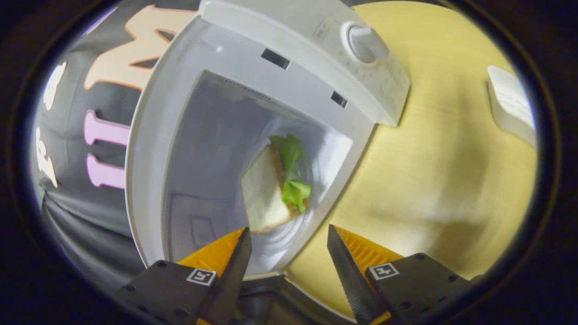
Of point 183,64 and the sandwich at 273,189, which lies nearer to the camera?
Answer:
point 183,64
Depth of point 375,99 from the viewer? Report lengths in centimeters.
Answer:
13.8
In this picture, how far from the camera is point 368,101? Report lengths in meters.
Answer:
0.147
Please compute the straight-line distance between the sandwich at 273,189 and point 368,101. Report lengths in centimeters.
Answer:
16.9
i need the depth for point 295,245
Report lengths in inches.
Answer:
8.8
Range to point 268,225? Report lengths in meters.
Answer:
0.219
